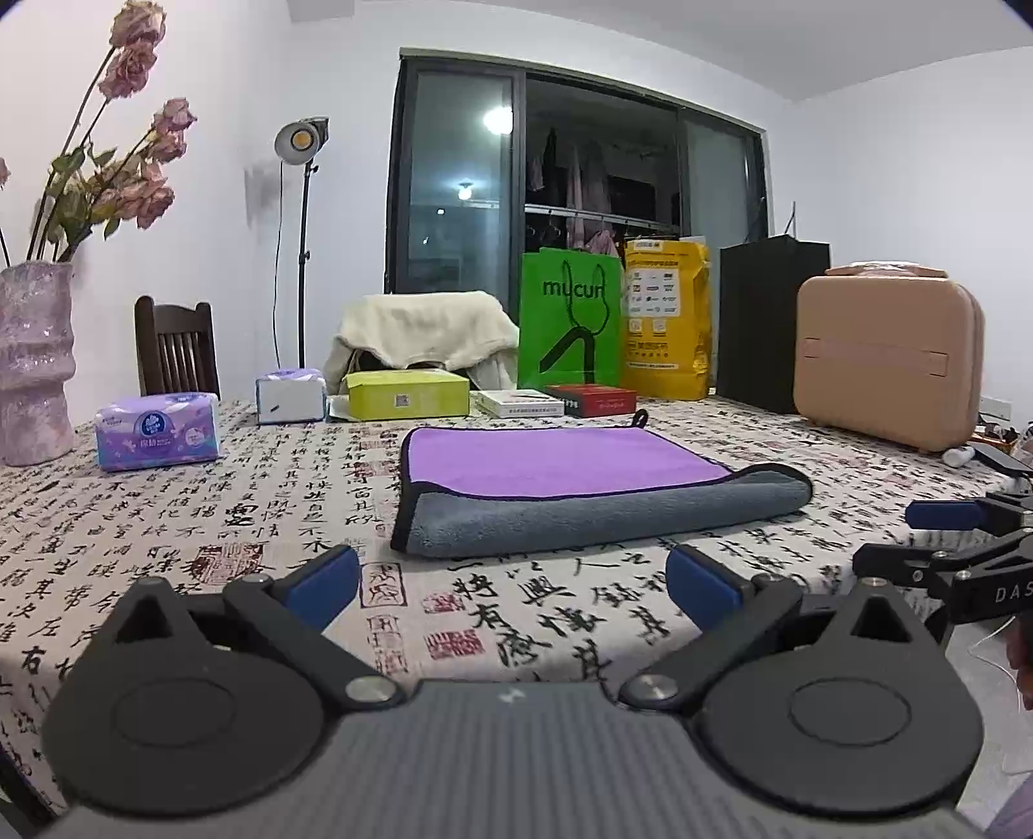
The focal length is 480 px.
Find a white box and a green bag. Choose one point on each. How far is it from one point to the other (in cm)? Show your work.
White box: at (285, 394), depth ≈ 60.6 cm
Green bag: at (568, 290), depth ≈ 82.6 cm
Gap in the image plane ≈ 45.5 cm
Depth gap = 82.6 - 60.6 = 22.0 cm
Distance = sqrt(gap in the image plane^2 + depth gap^2) = sqrt(45.5^2 + 22.0^2) = 50.5 cm
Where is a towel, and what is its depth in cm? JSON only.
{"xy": [457, 330], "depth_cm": 162.3}
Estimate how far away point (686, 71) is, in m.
2.256
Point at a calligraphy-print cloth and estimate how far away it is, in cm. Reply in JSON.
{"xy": [288, 494], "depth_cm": 34.6}
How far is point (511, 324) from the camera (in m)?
1.664
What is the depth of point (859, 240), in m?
2.366
